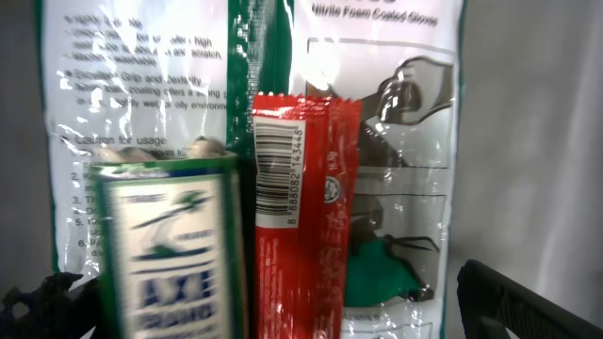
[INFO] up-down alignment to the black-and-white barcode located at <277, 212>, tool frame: up: 2.2 cm
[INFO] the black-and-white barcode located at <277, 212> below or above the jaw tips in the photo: above
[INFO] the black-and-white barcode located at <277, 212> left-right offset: left: 0.6 cm
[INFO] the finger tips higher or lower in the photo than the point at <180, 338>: higher
